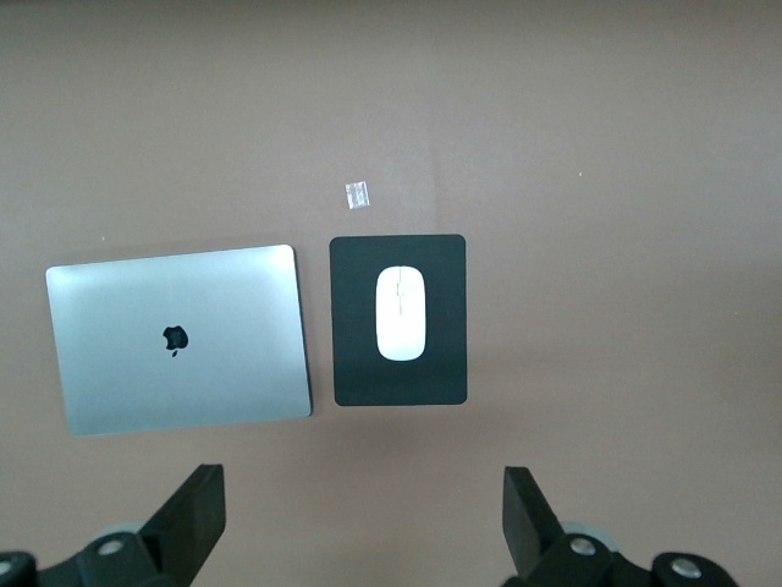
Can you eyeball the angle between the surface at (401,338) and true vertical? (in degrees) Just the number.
90
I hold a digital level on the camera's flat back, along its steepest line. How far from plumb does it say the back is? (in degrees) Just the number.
85
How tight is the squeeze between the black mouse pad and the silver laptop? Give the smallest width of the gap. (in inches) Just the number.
1.1
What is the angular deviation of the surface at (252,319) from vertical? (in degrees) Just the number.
90
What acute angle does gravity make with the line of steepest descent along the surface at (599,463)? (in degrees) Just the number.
90
